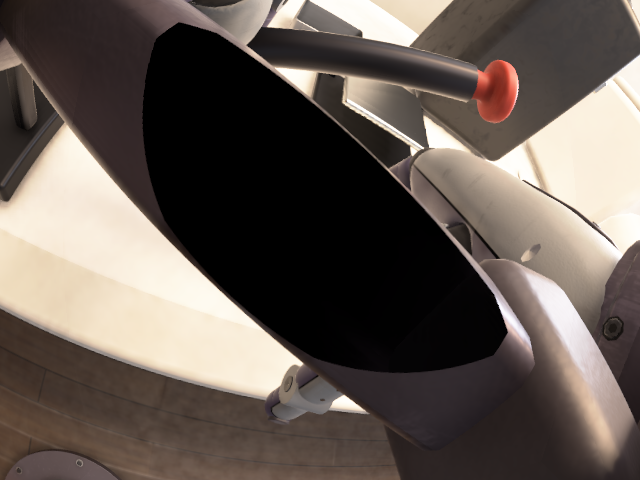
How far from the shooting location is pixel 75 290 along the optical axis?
19.4cm

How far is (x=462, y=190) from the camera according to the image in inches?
3.38

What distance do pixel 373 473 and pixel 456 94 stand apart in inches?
63.88

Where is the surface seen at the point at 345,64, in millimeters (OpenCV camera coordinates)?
(12, -84, 141)

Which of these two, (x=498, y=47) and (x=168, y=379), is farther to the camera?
(x=168, y=379)

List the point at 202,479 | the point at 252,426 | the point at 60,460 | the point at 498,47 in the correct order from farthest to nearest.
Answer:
the point at 252,426 > the point at 202,479 > the point at 60,460 > the point at 498,47

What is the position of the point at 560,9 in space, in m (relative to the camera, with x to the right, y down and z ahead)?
(0.422, -0.405, 0.362)

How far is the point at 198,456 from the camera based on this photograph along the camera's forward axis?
95.5 centimetres

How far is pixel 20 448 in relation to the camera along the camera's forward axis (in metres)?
0.610

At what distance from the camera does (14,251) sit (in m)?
0.173

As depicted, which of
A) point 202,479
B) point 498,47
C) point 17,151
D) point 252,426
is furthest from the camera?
point 252,426

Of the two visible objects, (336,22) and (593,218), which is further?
(593,218)

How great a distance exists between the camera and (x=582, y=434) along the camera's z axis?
0.012 meters

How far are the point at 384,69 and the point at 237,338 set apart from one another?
8.52 inches

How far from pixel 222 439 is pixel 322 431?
438 mm

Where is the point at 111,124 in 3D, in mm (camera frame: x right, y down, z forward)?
(-13, -7, 16)

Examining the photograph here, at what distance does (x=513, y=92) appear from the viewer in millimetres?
132

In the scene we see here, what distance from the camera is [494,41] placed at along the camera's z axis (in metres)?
0.459

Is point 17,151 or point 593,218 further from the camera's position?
point 593,218

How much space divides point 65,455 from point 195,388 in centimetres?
56.6

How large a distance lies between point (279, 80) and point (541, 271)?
57 millimetres

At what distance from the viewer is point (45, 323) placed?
172 mm

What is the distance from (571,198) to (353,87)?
900 millimetres
